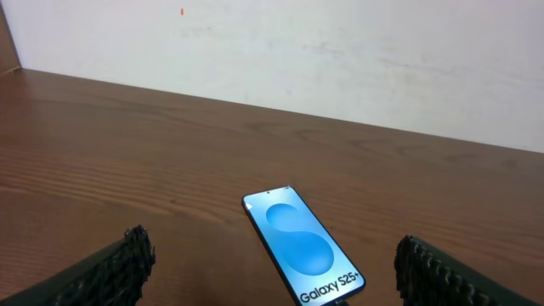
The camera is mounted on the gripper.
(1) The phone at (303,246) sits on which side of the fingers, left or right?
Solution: Right.
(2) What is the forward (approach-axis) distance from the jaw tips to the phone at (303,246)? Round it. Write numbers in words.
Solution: Fifteen centimetres.
